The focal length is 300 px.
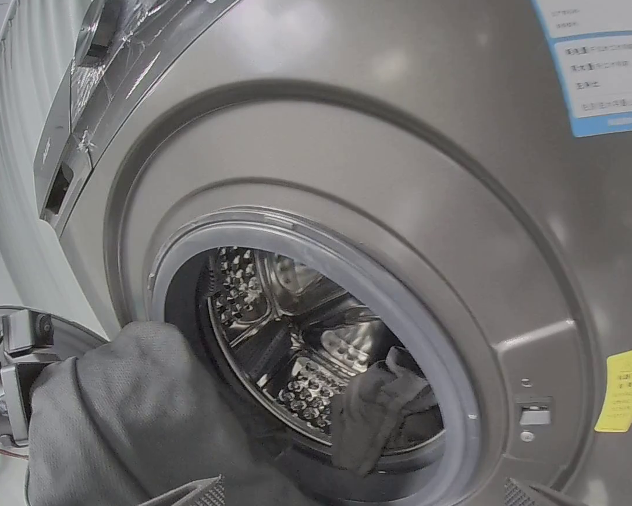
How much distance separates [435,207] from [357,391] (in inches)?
10.48

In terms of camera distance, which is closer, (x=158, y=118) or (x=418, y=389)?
(x=158, y=118)

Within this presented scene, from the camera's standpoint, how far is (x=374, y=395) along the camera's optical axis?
1.056 ft

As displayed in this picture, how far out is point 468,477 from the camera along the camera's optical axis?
0.15 m

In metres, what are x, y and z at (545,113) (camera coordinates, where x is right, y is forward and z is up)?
(0.080, 0.091, 0.056)

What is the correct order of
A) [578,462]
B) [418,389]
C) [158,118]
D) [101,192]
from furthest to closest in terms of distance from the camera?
1. [418,389]
2. [101,192]
3. [158,118]
4. [578,462]

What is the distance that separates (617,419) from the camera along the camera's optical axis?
92 mm

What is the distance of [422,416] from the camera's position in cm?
31.3

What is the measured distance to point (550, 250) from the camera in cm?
10.3

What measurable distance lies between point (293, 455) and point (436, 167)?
36.4 centimetres

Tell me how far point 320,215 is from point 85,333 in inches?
12.70

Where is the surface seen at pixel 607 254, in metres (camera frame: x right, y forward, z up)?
(0.114, 0.089, 0.007)

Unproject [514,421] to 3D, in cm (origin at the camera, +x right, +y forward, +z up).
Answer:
(11.5, 13.2, -9.3)

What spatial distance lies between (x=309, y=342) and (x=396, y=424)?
0.31 metres

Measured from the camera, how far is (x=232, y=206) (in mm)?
190

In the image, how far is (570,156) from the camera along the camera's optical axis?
9.0 centimetres

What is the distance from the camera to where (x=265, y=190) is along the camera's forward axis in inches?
6.85

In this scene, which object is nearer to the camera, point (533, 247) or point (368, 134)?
point (533, 247)

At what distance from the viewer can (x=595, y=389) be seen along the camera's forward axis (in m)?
0.10

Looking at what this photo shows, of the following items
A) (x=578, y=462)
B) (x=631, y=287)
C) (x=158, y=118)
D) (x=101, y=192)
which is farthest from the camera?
(x=101, y=192)

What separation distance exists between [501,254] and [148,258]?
271 mm

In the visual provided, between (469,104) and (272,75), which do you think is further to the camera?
(272,75)

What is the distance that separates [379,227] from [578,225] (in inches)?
3.47
